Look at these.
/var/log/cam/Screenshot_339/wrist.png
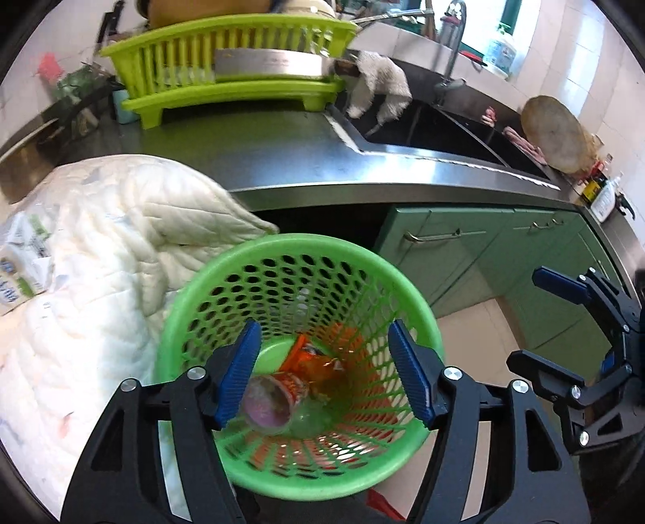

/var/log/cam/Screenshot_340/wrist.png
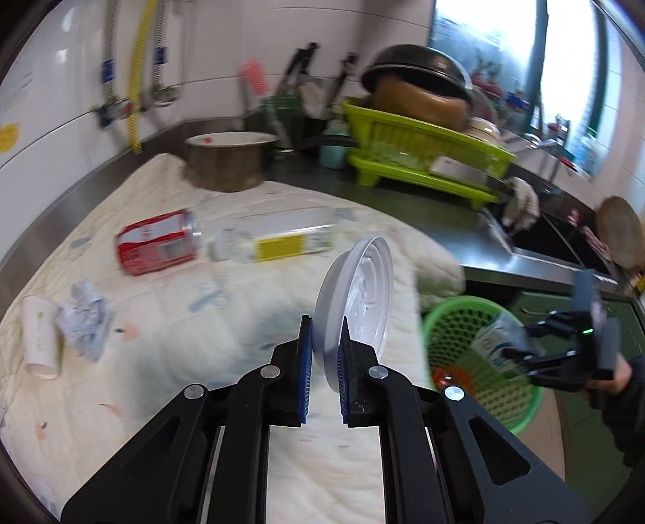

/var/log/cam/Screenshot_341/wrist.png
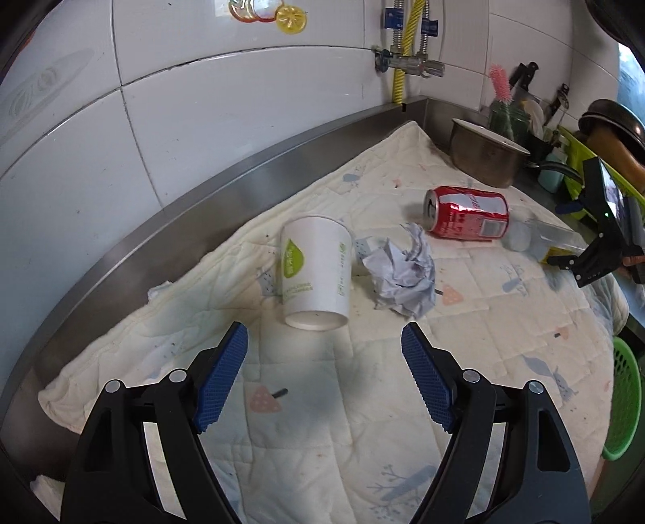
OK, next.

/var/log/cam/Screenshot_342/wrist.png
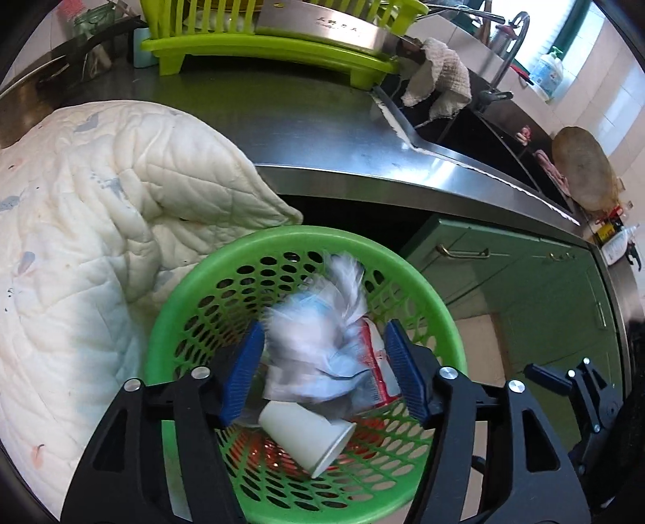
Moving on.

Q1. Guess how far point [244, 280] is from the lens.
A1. Approximately 23.5 cm.

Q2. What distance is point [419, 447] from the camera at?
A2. Approximately 18.1 cm.

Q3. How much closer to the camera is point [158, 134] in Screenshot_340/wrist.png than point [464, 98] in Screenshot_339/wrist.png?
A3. 26.3 cm.

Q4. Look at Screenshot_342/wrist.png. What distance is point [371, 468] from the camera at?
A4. Approximately 18.2 cm.

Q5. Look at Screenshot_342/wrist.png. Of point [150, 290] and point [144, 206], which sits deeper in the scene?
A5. Point [150, 290].

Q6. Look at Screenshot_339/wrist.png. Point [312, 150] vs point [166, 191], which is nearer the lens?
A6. Point [166, 191].

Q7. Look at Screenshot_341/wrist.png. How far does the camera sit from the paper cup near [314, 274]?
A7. Approximately 18.8 cm.

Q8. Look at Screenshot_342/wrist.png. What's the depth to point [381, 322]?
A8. Approximately 28.1 cm.

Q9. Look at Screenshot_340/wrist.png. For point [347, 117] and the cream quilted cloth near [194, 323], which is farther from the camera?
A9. Point [347, 117].

